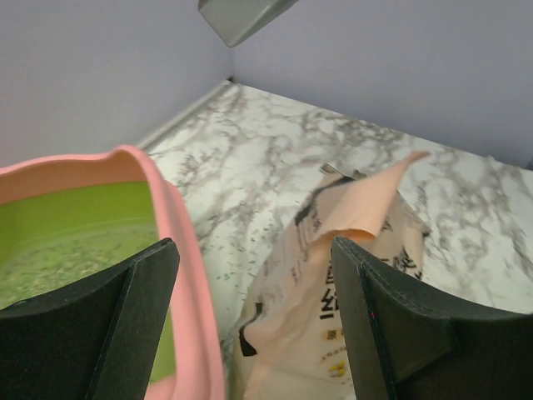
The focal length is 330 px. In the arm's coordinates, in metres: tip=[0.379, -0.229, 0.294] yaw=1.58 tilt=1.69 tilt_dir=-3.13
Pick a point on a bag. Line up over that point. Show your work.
Bag: pixel (289, 350)
Where the gripper would land: (250, 389)
Offset right in the image: about 0.029 m
Offset up in the image: about 0.012 m
Image right, in the arm's axes = (cos(yaw), sin(yaw)) = (cos(1.58), sin(1.58)) = (-0.009, 1.000)
Image up, in the arm's axes = (-sin(yaw), cos(yaw)) = (-1.000, -0.009)
Move = offset right * image right + offset up * image up = 0.029 * (-0.009, 1.000) + 0.012 * (-1.000, -0.009) = (-0.012, 0.029) m
New position = tip + move = (0.379, -0.229) + (-0.012, 0.029) = (0.367, -0.200) m
Distance to move = sqrt((-0.012)^2 + 0.029^2) = 0.031 m
Lined up to begin with (within 0.02 m)? 0.031 >= 0.02, so no
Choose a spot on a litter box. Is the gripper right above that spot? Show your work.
Litter box: pixel (87, 210)
Where the gripper would land: (250, 389)
Offset right in the image: about -0.239 m
Offset up in the image: about 0.237 m
Image right, in the arm's axes = (cos(yaw), sin(yaw)) = (cos(1.58), sin(1.58)) = (-0.009, 1.000)
Image up, in the arm's axes = (-sin(yaw), cos(yaw)) = (-1.000, -0.009)
Move = offset right * image right + offset up * image up = -0.239 * (-0.009, 1.000) + 0.237 * (-1.000, -0.009) = (-0.235, -0.241) m
New position = tip + move = (0.379, -0.229) + (-0.235, -0.241) = (0.144, -0.470) m
Distance to move = sqrt((-0.235)^2 + (-0.241)^2) = 0.337 m
Lined up (within 0.02 m)? 0.337 >= 0.02, so no
